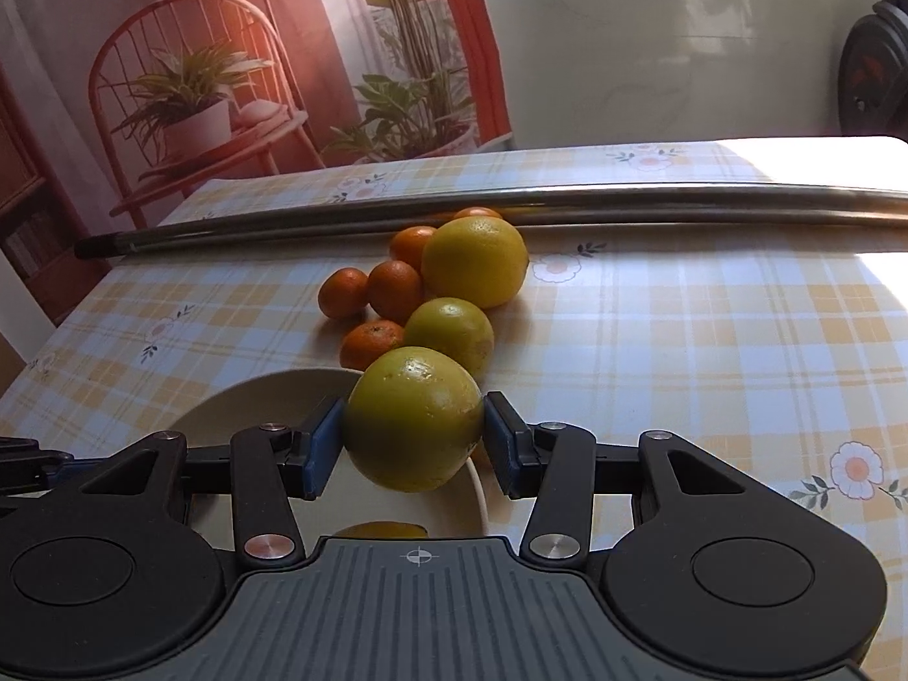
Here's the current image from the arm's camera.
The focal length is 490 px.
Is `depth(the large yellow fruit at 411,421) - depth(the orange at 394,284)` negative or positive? negative
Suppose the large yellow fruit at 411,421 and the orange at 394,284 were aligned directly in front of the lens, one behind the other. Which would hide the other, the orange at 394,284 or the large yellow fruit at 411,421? the large yellow fruit
